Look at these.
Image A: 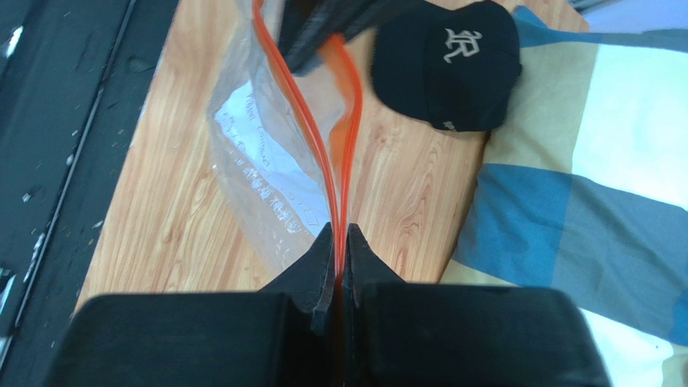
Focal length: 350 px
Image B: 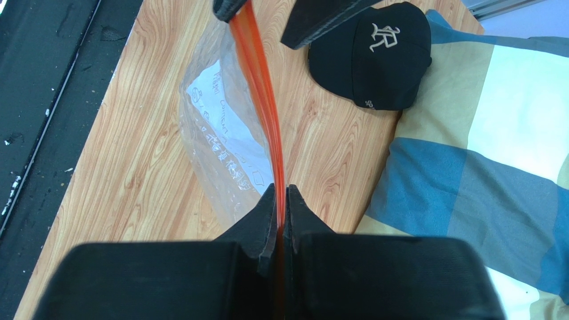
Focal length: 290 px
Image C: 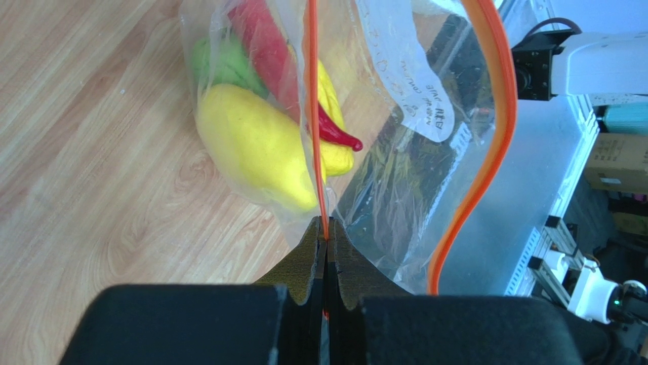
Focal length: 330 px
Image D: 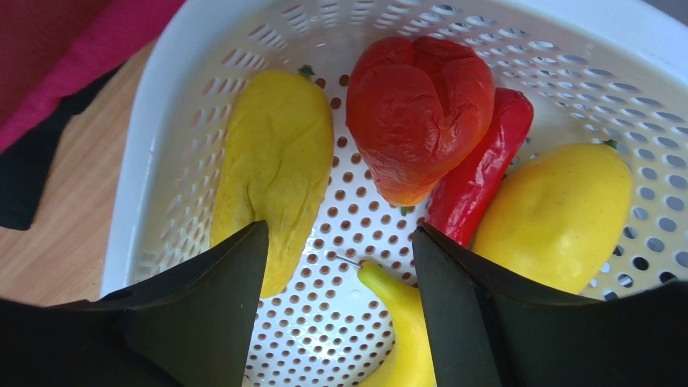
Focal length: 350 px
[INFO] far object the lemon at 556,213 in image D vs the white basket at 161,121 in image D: The lemon
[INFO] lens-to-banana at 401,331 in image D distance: 214 millimeters
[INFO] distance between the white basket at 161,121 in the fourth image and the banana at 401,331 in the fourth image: 177 millimeters
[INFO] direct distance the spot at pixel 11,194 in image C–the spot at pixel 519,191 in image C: 764 millimeters
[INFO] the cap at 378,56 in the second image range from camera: 443 millimeters
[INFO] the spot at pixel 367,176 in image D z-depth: 197 millimeters
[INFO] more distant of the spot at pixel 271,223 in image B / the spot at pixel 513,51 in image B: The spot at pixel 513,51 in image B
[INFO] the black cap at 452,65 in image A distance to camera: 444 millimeters
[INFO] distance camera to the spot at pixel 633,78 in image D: 115 millimeters
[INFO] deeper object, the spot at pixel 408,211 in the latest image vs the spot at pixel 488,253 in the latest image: The spot at pixel 408,211 in the latest image
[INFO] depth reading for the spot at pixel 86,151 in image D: 184 millimeters
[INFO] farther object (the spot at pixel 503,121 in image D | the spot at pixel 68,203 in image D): The spot at pixel 68,203 in image D
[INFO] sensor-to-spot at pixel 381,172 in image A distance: 474 millimeters
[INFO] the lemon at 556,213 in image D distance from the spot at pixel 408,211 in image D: 77 millimeters
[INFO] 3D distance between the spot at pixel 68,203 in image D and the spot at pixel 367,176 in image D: 172 millimeters
